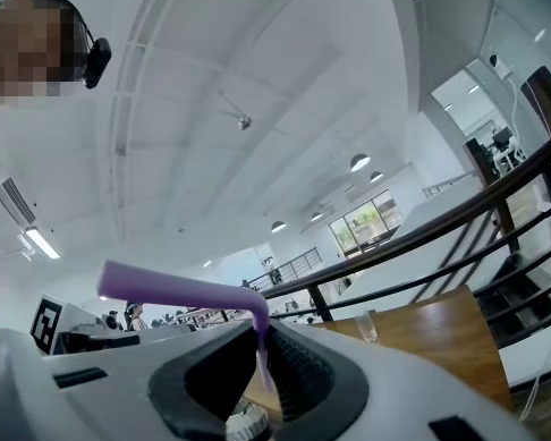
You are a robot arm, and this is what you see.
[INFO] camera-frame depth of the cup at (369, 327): 1.8 feet.
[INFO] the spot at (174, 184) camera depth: 11.7 feet.
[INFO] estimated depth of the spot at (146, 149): 7.9 feet.
